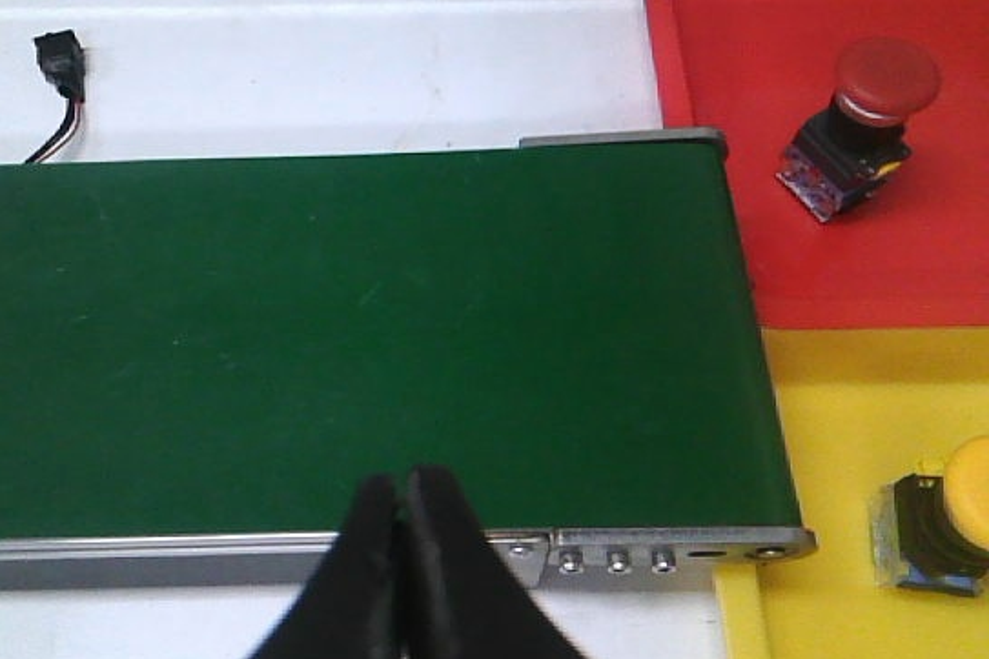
I need to line up with the red-capped button at (886,77). How far sideways (millimetres)? Tell me briefly.
Answer:
180 mm to the right or so.
Please report the left/right offset of the yellow button at (966,472) from the gripper. Measure in millimetres. Tell me briefly.
Answer:
From here, 166 mm to the right.
If we only count the gripper's forward direction, how far is the yellow button at (966,472) from the fingertips (millimetres)? Tell me briefly.
Answer:
140 mm ahead.
Seen from my wrist camera, is the red-capped button at (886,77) above or below my line, and how far (millimetres)? Answer in a sentence.
Answer:
The red-capped button at (886,77) is 28 mm up.
